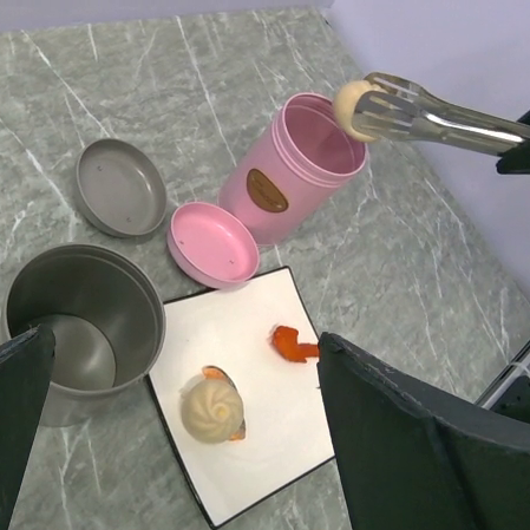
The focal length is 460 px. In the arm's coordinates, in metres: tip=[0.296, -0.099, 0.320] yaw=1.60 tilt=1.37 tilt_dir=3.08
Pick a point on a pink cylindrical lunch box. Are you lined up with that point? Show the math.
Pink cylindrical lunch box: pixel (302, 158)
Going straight down, the gripper lands at: (64, 451)
Error right in the picture ≈ 0.169 m
Error up in the picture ≈ 0.262 m
Picture right, in the arm's axes = (cos(yaw), sin(yaw)) = (cos(1.60), sin(1.60)) = (-0.029, 1.000)
Picture up, in the arm's axes = (-sin(yaw), cos(yaw)) = (-1.000, -0.029)
Move = error right · picture right + error up · picture up = 0.169 · (-0.029, 1.000) + 0.262 · (-1.000, -0.029) = (-0.267, 0.161) m
Target = tip + move = (0.296, -0.099) + (-0.267, 0.161) = (0.029, 0.062) m
Distance to move = √((-0.267)² + 0.161²) = 0.312 m
Lined up (within 0.02 m)? 0.312 ≥ 0.02, so no
